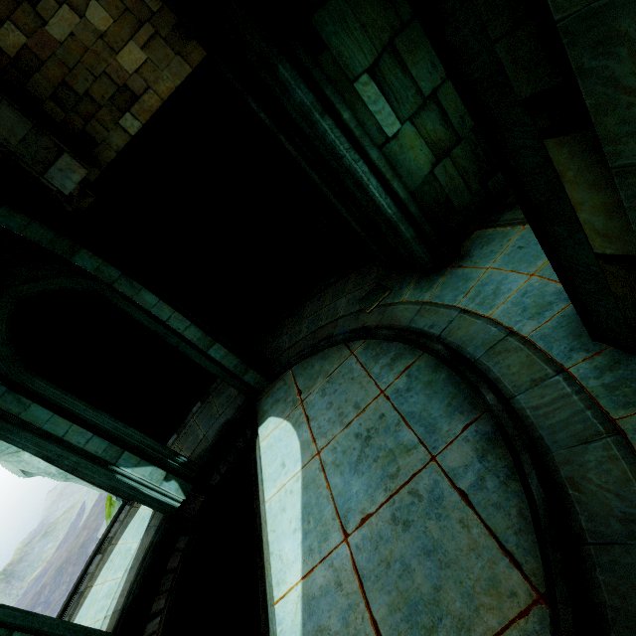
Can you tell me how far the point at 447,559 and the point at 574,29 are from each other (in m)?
4.29

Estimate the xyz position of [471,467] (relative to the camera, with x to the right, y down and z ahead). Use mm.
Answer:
(1822, 1775, 3773)

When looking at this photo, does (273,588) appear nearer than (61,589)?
Yes

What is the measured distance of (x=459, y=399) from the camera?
14.7 feet

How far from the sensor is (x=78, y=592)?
862cm

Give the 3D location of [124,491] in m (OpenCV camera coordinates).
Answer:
(-4.52, 4.06, 7.44)

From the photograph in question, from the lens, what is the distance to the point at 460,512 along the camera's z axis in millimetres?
3543

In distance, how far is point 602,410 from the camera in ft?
10.5

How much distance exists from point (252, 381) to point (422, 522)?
591 cm

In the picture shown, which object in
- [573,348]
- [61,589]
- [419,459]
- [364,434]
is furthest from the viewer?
[61,589]

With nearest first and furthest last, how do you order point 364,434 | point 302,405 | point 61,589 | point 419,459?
point 419,459, point 364,434, point 302,405, point 61,589

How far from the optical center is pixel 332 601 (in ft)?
12.7

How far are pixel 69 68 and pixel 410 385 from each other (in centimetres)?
850

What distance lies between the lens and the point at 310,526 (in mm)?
4828

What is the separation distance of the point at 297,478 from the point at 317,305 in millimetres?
5602

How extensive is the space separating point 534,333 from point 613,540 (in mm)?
2386

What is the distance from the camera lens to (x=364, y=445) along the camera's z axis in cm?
514

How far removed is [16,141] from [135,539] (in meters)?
9.37

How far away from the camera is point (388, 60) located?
5539 millimetres

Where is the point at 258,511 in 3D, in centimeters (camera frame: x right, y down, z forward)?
(-114, 372, 611)

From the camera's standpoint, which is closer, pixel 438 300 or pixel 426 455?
pixel 426 455

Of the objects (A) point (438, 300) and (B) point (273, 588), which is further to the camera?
(A) point (438, 300)

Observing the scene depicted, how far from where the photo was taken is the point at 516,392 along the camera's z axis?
3.93 metres
